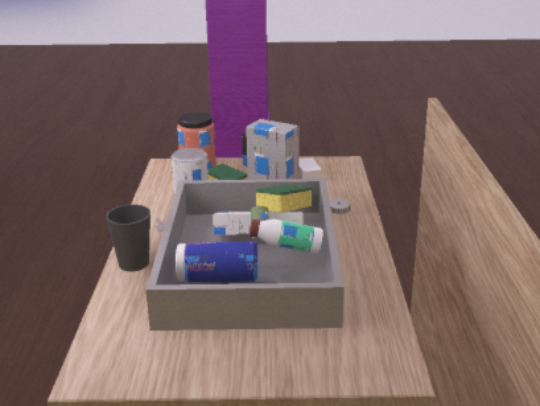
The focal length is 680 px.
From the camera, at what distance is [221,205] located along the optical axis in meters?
1.409

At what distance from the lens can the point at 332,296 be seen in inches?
41.11

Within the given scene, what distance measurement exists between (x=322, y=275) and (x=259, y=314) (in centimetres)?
18.4

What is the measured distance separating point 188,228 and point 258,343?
39.2 centimetres

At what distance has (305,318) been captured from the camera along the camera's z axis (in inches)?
41.79

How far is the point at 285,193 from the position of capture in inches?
49.79

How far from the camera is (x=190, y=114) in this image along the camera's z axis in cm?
161.3

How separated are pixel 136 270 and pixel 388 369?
1.612 ft

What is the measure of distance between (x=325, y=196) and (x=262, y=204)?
0.128 metres

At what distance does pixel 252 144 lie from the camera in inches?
57.24

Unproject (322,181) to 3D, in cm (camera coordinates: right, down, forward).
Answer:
(10.7, -4.3, 138.1)

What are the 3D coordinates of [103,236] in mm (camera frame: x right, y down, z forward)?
(-657, 130, 2715)

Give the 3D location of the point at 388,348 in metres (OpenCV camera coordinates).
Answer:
(0.177, 0.216, 1.023)

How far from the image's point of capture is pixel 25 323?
2.206 metres

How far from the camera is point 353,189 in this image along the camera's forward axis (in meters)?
1.521

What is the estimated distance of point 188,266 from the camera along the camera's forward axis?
1.142m
